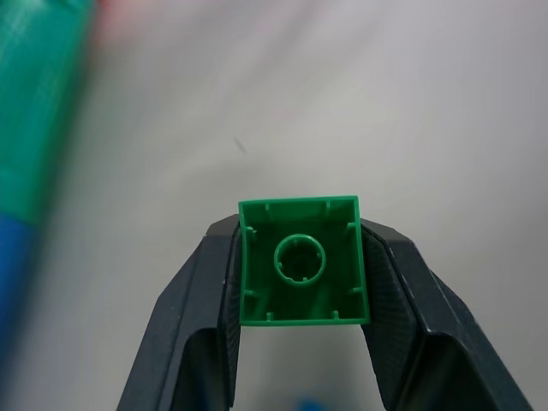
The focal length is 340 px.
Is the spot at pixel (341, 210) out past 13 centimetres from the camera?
no
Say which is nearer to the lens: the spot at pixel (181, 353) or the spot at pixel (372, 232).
the spot at pixel (181, 353)
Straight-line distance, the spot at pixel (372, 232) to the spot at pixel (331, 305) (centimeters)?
~2.1 centimetres
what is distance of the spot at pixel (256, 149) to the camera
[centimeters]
~13.9 centimetres
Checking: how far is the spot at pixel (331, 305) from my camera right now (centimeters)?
~8.3 centimetres
